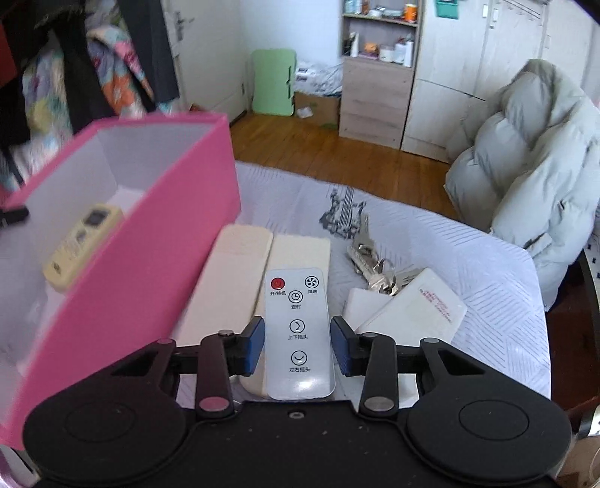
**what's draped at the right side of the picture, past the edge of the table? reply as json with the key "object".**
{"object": "puffy jacket"}

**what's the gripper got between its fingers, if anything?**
it has a white remote with a red button between its blue-tipped fingers.

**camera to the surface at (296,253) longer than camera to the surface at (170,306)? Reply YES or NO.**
YES.

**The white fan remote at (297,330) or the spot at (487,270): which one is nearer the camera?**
The white fan remote is the nearer one.

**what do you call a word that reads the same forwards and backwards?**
it's called a palindrome.

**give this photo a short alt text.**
a robot gripper works over a cloth-covered table beside a pink box, with a room and wooden floor behind.

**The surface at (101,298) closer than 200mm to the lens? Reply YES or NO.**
YES.

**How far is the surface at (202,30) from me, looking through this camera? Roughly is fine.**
Close to 1257mm.

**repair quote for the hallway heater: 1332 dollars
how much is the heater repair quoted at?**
1332 dollars

